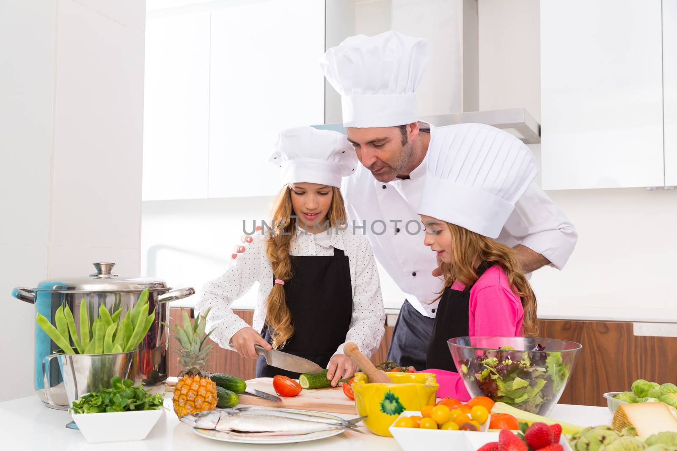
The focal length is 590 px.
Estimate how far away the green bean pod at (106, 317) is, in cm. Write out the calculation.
Edge pixels: (100, 306), (112, 323)
Physical span ≈ 3.4 cm
Span in the image = √((112 − 100)² + (323 − 306)²) = 21 px
Depth = focal length × physical span ÷ span in the image = 590 × 3.4 ÷ 21 = 95.5 cm
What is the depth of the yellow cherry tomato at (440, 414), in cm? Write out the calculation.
Edge pixels: (440, 405), (440, 426)
Physical span ≈ 2.5 cm
Span in the image = 426 − 405 = 21 px
Depth = focal length × physical span ÷ span in the image = 590 × 2.5 ÷ 21 = 70.2 cm
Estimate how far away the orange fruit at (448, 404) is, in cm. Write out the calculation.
Edge pixels: (436, 404), (461, 404)
Physical span ≈ 3.4 cm
Span in the image = 461 − 436 = 25 px
Depth = focal length × physical span ÷ span in the image = 590 × 3.4 ÷ 25 = 80.2 cm
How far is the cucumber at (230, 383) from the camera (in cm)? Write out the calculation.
Edge pixels: (210, 375), (245, 389)
Physical span ≈ 6.7 cm
Span in the image = √((245 − 210)² + (389 − 375)²) = 38 px
Depth = focal length × physical span ÷ span in the image = 590 × 6.7 ÷ 38 = 104.0 cm
